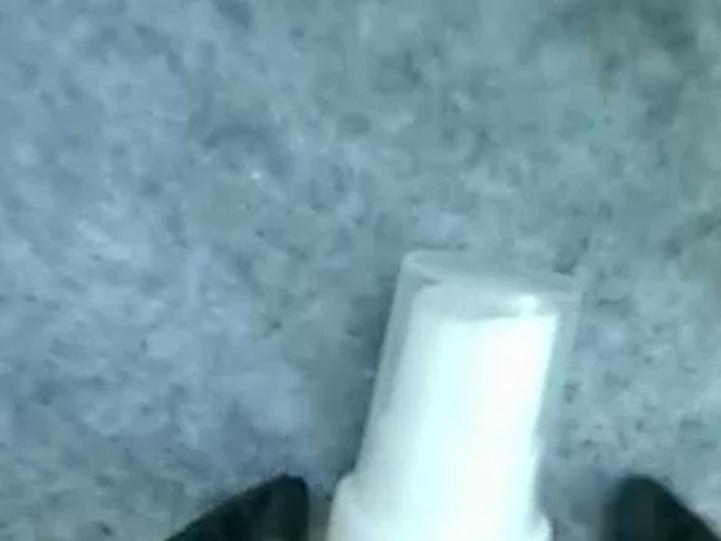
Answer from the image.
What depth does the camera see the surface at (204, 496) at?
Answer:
12.3 centimetres
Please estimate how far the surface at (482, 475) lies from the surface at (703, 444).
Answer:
2.7 centimetres
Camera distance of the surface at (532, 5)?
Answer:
11.2 centimetres
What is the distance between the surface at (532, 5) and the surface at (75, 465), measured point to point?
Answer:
7.1 centimetres
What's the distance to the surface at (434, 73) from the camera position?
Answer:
11.4 centimetres
